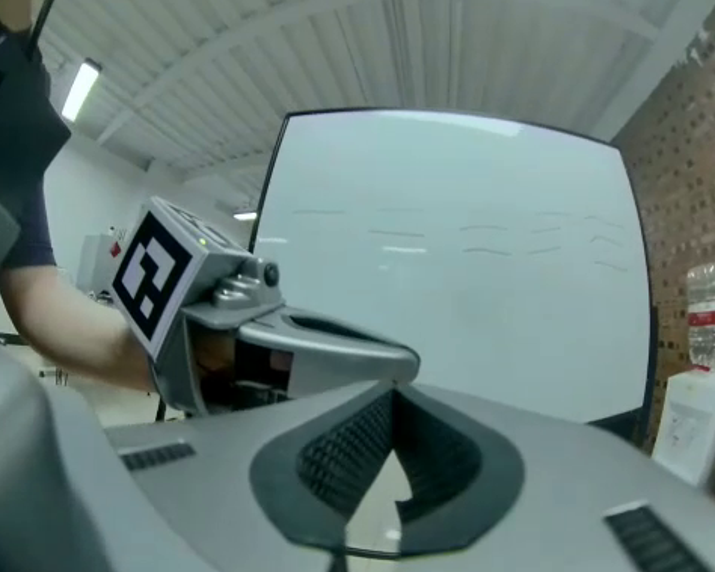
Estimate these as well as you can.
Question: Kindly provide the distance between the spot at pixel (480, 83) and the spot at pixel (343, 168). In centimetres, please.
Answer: 173.7 centimetres

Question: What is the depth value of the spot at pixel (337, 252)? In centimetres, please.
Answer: 52.7 centimetres

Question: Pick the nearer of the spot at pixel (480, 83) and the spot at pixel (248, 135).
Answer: the spot at pixel (480, 83)

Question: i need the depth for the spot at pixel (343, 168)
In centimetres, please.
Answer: 54.7 centimetres

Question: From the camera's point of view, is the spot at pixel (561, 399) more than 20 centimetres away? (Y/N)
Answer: Y

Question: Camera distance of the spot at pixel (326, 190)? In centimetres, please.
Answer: 54.9 centimetres

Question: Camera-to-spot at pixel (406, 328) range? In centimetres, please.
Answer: 48.2 centimetres

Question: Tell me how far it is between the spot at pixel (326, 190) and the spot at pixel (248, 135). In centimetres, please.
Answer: 260.9 centimetres

